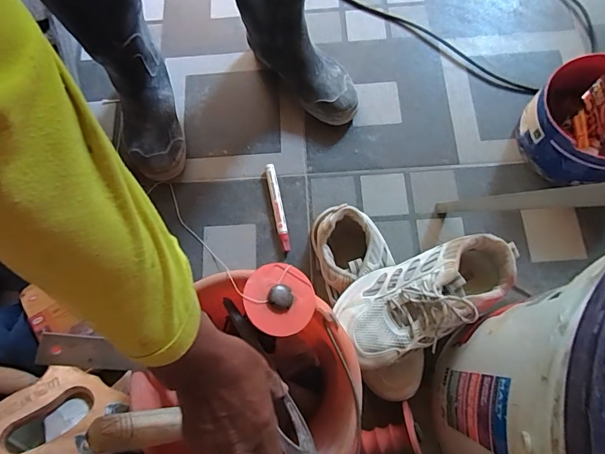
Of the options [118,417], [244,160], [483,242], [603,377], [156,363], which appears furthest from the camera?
[244,160]

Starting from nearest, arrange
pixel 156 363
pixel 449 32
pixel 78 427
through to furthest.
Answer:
pixel 156 363 < pixel 78 427 < pixel 449 32

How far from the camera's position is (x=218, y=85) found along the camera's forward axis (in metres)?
0.74

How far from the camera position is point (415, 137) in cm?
68.8

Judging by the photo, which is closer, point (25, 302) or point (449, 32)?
point (25, 302)

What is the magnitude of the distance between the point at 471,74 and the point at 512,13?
173 millimetres

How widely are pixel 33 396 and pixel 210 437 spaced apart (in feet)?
0.91

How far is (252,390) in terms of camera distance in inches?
13.68

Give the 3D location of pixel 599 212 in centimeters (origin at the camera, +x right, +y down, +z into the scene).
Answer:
(46.1, -2.3, 62.7)

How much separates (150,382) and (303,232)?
0.30 metres

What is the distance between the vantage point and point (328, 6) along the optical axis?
79.2 centimetres

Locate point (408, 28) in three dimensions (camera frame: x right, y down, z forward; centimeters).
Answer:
(19.8, -37.1, 75.4)

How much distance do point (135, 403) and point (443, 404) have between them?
1.152ft

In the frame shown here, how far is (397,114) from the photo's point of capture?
702mm

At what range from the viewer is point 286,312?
16.85 inches

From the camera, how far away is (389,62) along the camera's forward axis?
732 mm

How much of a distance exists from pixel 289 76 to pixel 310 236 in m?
0.27

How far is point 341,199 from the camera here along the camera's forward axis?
26.05 inches

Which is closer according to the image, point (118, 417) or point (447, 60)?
point (118, 417)

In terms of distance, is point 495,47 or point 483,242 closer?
point 483,242

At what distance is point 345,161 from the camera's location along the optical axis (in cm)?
67.6

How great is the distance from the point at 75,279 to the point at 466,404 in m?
0.37

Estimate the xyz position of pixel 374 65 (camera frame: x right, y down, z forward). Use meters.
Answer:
(0.130, -0.293, 0.732)
